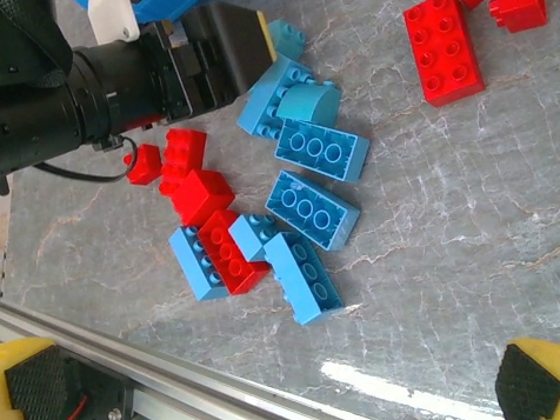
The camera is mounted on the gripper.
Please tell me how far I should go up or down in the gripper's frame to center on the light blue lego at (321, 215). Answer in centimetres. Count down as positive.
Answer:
8.7
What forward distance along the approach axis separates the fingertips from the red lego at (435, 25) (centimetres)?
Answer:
22.9
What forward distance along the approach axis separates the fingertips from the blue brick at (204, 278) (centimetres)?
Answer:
23.1
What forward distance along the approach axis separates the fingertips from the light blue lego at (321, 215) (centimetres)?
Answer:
21.1
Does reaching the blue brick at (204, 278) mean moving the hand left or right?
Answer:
left
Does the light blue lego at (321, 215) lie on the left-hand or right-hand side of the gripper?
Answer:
right
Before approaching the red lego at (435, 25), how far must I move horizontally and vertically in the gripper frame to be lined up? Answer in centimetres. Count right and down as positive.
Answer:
(9.7, -3.8)
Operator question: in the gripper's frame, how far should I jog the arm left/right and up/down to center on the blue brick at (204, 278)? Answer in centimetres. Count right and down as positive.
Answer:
(-6.0, 15.6)
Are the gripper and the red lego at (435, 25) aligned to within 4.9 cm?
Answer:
no
